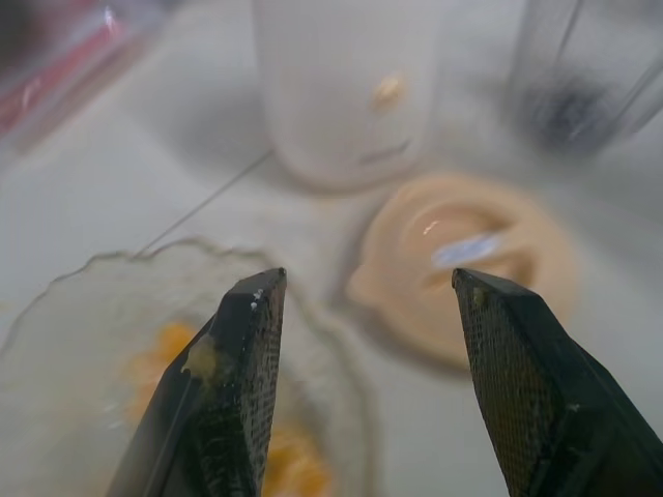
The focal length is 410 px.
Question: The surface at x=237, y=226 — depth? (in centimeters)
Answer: 30.5 centimeters, roughly.

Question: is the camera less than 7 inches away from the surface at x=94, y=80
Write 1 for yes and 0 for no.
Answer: 0

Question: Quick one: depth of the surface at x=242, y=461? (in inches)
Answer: It's roughly 2.5 inches from the lens.

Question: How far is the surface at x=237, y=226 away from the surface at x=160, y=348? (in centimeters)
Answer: Just about 11.1 centimeters.

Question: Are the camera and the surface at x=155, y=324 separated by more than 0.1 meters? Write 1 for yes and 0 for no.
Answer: 1

